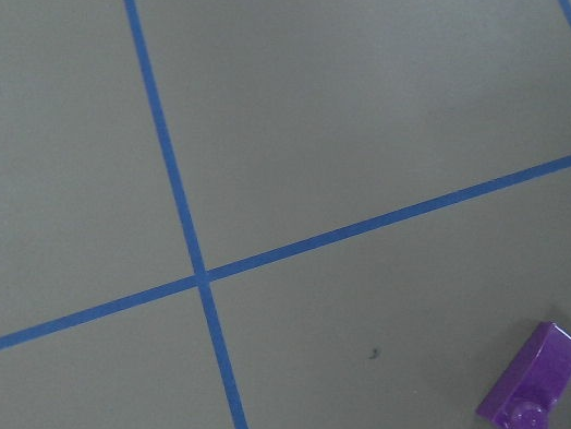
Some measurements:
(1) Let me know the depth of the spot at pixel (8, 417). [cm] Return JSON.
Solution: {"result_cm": 41.5}
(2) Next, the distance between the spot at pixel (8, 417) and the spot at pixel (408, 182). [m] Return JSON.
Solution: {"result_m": 0.387}
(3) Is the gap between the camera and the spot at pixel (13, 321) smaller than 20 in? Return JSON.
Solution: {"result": true}
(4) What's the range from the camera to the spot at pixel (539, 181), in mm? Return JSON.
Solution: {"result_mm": 444}
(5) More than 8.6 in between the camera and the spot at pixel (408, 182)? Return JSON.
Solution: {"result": true}
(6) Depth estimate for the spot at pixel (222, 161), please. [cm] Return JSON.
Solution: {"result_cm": 45.8}
